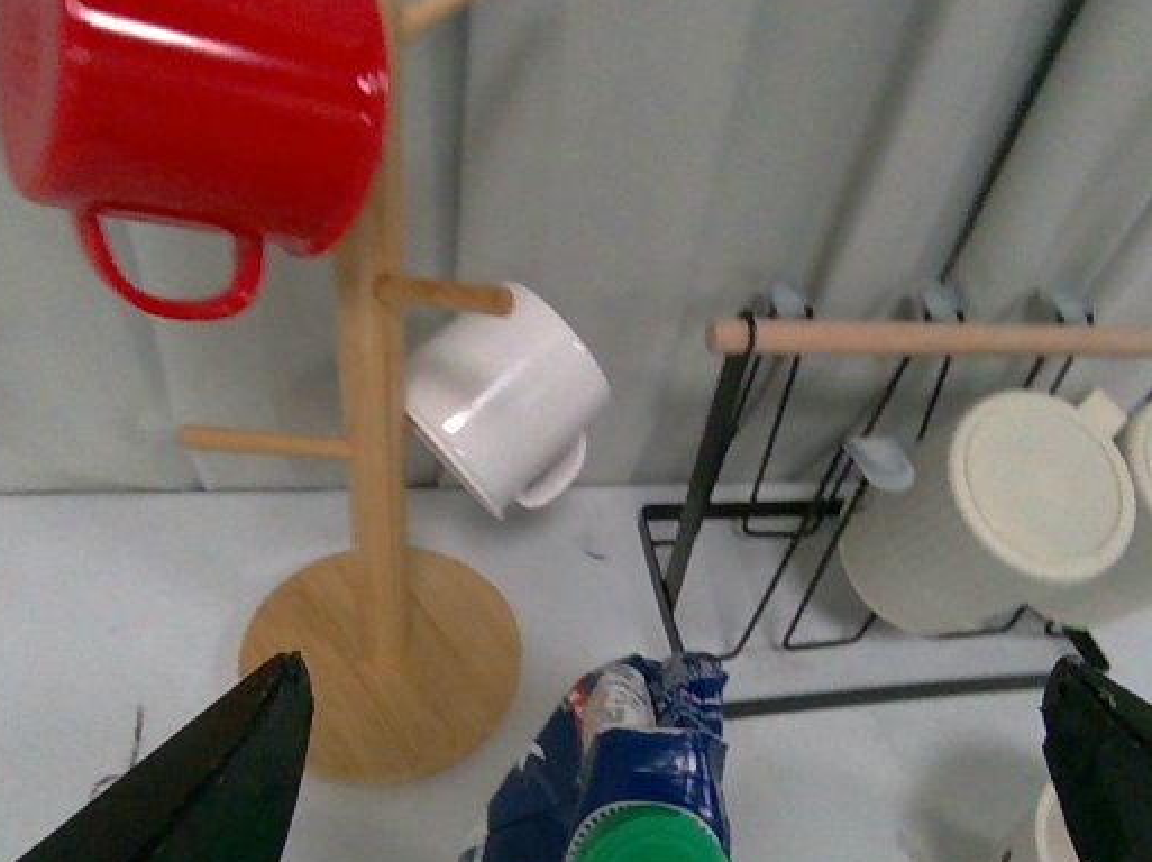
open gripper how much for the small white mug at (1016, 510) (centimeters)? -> about 7 centimeters
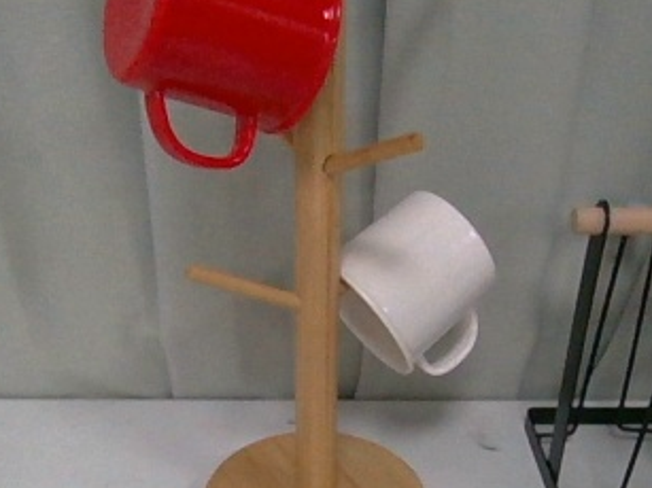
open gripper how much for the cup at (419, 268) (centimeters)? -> about 8 centimeters
